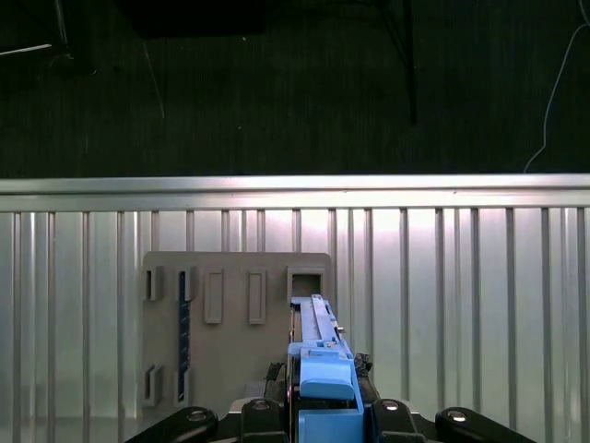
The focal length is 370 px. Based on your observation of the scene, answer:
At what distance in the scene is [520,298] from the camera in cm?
40.2

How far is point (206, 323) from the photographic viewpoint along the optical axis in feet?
1.295

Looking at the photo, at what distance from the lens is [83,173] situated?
47.95 inches

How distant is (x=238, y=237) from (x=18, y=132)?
1.247 metres

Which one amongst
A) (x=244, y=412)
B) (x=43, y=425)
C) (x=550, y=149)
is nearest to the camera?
(x=244, y=412)

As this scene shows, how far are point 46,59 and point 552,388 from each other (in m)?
1.591

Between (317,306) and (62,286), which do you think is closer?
(317,306)

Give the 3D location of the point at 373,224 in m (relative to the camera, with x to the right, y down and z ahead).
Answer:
(0.087, -0.001, 0.406)

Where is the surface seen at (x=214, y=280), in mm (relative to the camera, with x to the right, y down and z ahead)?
(-87, 58, 391)

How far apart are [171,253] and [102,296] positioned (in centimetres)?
9.4

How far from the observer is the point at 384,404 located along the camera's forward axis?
11.0 centimetres

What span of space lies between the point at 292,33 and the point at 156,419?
119.6cm

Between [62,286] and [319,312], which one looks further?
[62,286]

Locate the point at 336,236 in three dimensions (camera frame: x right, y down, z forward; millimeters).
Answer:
(45, 12, 405)

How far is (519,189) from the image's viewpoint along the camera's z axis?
0.404 m

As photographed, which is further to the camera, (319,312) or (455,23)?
(455,23)

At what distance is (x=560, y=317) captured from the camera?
15.78 inches

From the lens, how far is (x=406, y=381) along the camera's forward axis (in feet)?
1.317

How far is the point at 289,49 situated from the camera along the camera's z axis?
1.214 meters

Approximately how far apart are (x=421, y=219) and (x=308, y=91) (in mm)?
921

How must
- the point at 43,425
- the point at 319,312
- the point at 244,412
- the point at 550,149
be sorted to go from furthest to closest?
1. the point at 550,149
2. the point at 43,425
3. the point at 319,312
4. the point at 244,412

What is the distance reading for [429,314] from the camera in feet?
1.321

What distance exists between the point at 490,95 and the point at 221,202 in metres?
1.175
